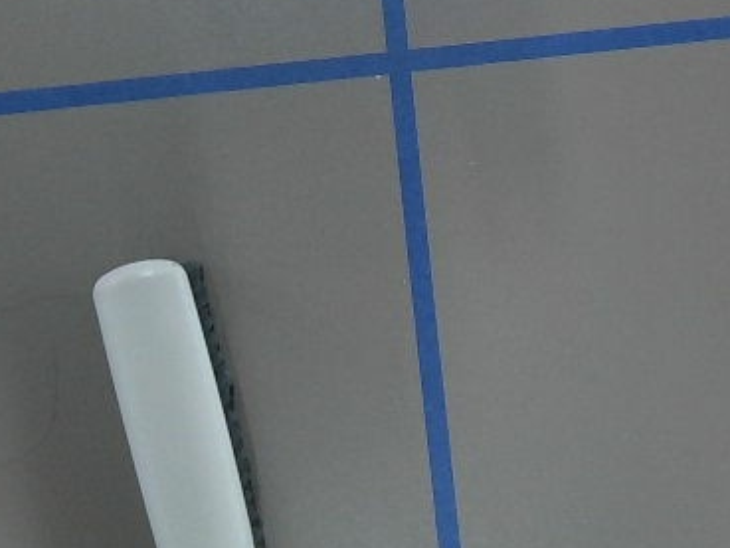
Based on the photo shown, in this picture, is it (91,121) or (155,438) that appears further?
(91,121)

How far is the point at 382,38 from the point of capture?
16.41 inches

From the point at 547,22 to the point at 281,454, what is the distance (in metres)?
0.229

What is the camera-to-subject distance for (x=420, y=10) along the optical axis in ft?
1.369

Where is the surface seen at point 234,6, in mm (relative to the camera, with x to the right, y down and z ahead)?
(-58, -120, 418)

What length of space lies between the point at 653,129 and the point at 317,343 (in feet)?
0.592

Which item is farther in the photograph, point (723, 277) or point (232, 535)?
point (723, 277)

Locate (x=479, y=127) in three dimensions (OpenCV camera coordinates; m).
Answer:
(0.052, -0.066, 0.415)

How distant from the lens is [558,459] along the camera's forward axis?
1.345 ft

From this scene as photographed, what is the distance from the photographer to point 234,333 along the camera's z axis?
41.4cm

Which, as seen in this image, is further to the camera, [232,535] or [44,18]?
[44,18]

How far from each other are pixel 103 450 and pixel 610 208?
0.831 ft

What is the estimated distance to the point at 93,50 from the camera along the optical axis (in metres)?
0.418

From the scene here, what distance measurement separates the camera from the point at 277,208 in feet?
1.362

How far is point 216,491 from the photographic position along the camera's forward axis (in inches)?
14.21

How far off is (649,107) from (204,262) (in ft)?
0.699

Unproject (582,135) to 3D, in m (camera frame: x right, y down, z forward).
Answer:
(0.099, -0.063, 0.415)

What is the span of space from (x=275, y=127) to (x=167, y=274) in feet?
0.307

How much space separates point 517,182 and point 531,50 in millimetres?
60

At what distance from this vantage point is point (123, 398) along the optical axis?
364mm

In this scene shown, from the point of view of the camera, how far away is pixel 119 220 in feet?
1.363
